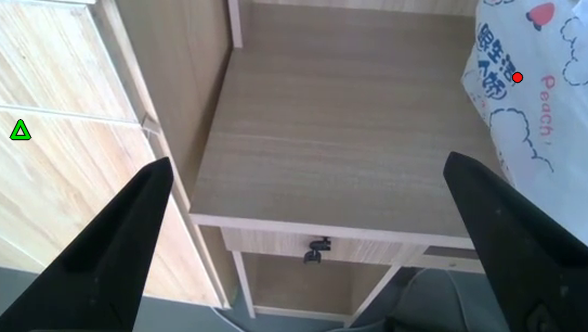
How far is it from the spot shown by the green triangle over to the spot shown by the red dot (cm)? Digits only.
58.3
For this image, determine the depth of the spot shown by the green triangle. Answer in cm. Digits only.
39.1
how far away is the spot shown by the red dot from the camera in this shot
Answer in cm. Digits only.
43.8
